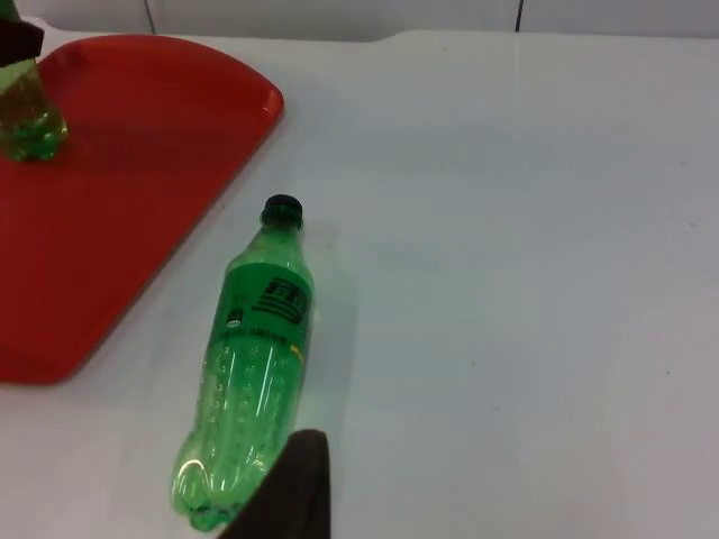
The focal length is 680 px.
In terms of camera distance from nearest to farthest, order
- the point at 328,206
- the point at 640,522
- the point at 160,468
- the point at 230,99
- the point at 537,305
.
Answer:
the point at 640,522 → the point at 160,468 → the point at 537,305 → the point at 328,206 → the point at 230,99

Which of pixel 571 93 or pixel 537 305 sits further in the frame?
pixel 571 93

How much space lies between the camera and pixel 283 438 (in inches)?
15.53

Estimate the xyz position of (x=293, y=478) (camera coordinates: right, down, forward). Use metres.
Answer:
(-0.009, 0.026, 0.095)

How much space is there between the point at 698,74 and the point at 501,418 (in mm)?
440

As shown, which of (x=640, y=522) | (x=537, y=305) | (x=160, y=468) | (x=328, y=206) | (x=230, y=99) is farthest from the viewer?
(x=230, y=99)

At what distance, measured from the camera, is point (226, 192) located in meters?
0.57

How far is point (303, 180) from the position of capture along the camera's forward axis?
1.911 feet

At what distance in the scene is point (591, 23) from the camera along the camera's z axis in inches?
27.90

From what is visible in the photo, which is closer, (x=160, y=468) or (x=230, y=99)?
(x=160, y=468)

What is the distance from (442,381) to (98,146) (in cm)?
37.8

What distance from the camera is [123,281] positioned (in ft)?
1.68

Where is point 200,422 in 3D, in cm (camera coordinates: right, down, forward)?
(-9.0, 7.6, 39.1)

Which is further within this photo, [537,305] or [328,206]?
[328,206]

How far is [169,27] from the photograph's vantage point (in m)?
0.76

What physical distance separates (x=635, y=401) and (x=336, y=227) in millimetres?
252

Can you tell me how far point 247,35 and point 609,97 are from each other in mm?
388

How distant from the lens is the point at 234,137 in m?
0.61

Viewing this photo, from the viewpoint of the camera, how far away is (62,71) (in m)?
0.68

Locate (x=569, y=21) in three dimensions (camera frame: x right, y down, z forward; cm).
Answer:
(21.6, -27.5, 70.9)

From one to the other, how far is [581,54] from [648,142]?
0.14m

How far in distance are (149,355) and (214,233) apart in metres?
0.12

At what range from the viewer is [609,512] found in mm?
394
